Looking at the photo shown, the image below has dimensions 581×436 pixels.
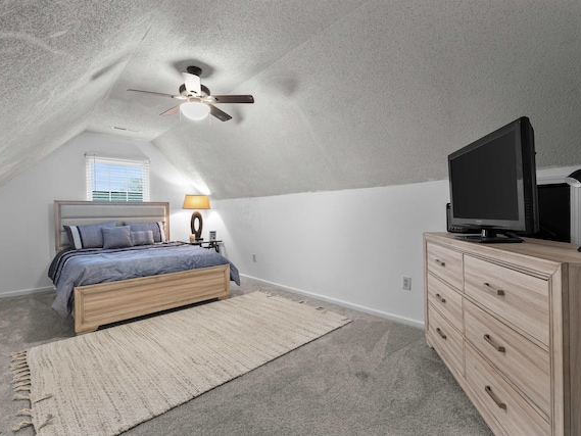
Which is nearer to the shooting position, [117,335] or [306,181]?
[117,335]

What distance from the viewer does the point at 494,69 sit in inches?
68.9

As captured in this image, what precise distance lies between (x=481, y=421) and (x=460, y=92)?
194 cm

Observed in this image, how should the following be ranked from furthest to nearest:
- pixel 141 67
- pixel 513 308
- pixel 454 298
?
1. pixel 141 67
2. pixel 454 298
3. pixel 513 308

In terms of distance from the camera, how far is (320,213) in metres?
3.76

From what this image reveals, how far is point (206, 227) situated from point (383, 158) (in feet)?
13.2

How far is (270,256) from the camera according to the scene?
449cm

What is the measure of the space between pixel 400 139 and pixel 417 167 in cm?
33

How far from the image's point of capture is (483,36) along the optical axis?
1643mm

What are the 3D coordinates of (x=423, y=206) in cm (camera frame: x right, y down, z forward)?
(124, -10, 275)

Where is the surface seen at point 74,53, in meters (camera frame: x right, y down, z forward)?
(-1.03, -0.78, 1.45)

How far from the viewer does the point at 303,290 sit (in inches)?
156

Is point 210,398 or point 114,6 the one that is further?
point 210,398

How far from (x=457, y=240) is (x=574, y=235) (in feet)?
2.65

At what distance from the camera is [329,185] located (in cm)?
355

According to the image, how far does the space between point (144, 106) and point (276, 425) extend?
11.9ft

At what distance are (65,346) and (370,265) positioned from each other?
9.23 ft

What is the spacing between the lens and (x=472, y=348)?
1.53 metres

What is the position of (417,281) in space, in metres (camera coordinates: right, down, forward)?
(1.20, 0.60, 2.79)

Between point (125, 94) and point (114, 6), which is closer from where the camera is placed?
point (114, 6)

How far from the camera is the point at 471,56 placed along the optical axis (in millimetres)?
1759

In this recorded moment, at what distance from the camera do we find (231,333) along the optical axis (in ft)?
8.83

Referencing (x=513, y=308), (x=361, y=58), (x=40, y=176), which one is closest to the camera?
(x=513, y=308)
